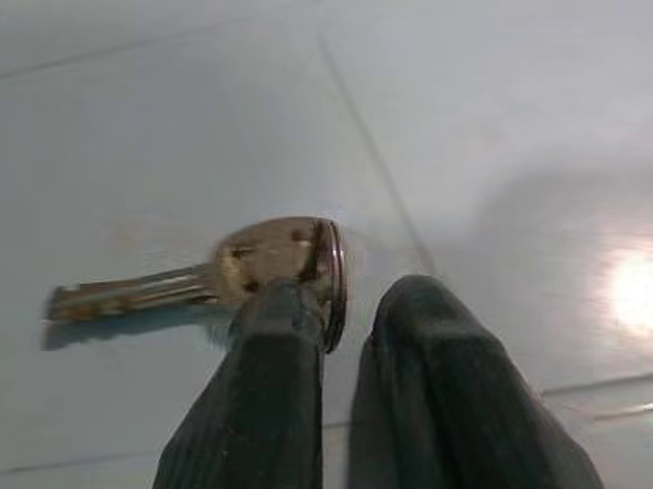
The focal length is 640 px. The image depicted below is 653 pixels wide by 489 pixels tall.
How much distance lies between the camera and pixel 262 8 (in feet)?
0.54

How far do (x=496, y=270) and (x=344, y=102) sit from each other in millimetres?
52

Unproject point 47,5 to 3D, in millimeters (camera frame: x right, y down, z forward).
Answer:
(-79, -68, 180)

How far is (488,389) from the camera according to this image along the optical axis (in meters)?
0.08

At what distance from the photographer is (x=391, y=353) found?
0.10 m

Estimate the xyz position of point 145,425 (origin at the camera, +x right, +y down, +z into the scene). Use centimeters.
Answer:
(-2.9, 2.9, 10.0)

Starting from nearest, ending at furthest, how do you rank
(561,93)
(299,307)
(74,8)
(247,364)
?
(247,364) → (299,307) → (561,93) → (74,8)

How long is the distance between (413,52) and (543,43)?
2.7cm

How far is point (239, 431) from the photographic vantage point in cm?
6.5

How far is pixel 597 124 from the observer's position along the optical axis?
0.412 feet

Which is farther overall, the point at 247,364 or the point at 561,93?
the point at 561,93

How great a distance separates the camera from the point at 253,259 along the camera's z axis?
4.64 inches

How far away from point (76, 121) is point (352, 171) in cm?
6.9

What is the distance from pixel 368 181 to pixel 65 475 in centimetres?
7.4

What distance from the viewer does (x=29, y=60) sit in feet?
0.54

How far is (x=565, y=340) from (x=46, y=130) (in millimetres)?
120

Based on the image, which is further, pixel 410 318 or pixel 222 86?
pixel 222 86

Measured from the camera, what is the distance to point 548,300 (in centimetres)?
10.4

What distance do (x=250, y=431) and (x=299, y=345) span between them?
0.02 m

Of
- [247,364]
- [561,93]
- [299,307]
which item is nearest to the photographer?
[247,364]

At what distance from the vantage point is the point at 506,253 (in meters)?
0.11

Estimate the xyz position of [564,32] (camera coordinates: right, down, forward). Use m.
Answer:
(0.051, -0.046, 0.142)

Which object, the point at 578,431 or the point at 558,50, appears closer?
the point at 578,431
